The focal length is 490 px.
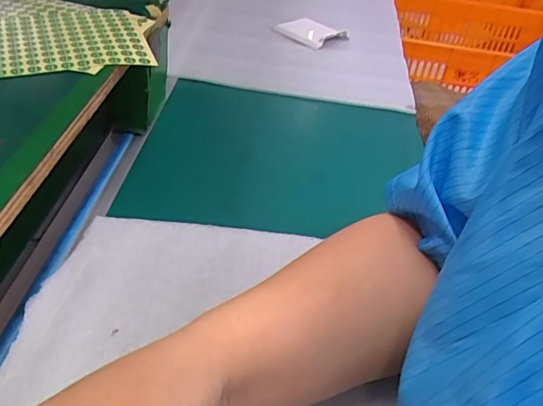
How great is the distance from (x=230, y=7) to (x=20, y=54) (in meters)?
0.510

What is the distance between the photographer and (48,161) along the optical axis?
11.82 inches

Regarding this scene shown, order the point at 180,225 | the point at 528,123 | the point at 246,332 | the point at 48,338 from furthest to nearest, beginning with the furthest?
the point at 180,225 → the point at 48,338 → the point at 528,123 → the point at 246,332

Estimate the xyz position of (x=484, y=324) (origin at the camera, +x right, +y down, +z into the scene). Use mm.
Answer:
(94, 54, 216)

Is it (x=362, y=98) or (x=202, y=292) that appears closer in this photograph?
(x=202, y=292)

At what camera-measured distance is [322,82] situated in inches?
25.09

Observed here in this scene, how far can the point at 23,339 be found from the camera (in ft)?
1.017

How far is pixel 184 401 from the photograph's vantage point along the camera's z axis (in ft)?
0.589

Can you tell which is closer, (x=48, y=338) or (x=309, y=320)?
(x=309, y=320)

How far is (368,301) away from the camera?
0.266m

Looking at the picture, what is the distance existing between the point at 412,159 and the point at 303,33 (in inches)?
11.19

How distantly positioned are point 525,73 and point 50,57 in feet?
1.125

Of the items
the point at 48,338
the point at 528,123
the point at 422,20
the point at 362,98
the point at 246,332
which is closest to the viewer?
the point at 246,332

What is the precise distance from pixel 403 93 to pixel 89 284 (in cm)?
45.7

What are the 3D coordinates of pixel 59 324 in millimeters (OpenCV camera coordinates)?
(-139, 80, 322)

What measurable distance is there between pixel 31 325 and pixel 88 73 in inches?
7.62

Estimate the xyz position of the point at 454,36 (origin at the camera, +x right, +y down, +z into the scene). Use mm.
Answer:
(664, -603, 1777)

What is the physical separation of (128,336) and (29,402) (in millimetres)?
66

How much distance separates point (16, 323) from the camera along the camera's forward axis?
0.326 meters

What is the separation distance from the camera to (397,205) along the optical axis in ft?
1.041

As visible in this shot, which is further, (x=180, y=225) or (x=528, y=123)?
(x=180, y=225)

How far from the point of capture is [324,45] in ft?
2.366

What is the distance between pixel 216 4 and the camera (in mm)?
834
